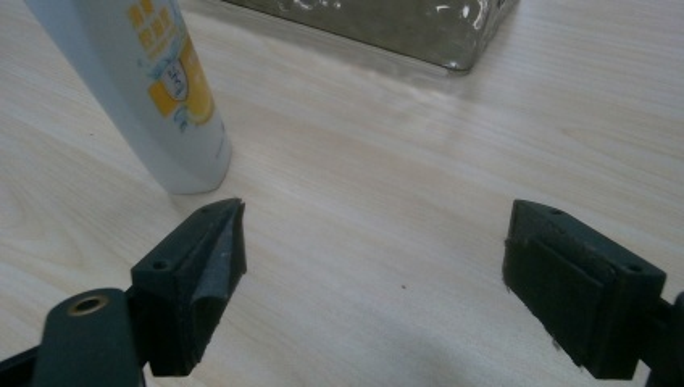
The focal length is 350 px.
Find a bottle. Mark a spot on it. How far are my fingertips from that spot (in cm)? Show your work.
Where the fingertips would meet: at (369, 213), depth: about 11.2 cm
Bottle: at (121, 41), depth: about 10.9 cm
Ahead = object depth - fingertip depth = 10.9 - 11.2 = -0.3 cm
Right of the fingertips: about -7.7 cm
Down from the fingertips: about -5.4 cm
Straight-line distance = sqrt(ahead^2 + right^2 + down^2) = sqrt((-0.3)^2 + (-7.7)^2 + (-5.4)^2) = 9.4 cm
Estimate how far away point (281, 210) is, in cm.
17.5
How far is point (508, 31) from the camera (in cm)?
26.9
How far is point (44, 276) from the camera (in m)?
0.16
